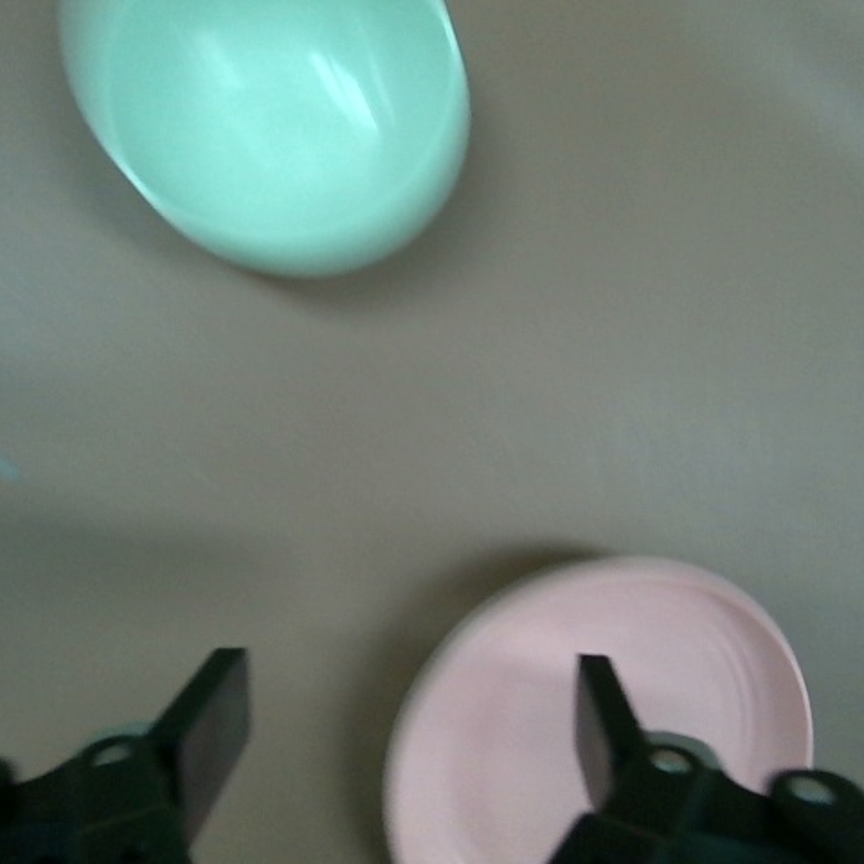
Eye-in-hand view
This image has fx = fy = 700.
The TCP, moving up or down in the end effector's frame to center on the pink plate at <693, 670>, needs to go 57 millimeters down.
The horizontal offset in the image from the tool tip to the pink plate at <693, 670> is 119 millimeters to the right.
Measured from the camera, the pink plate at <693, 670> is 318 millimeters away.
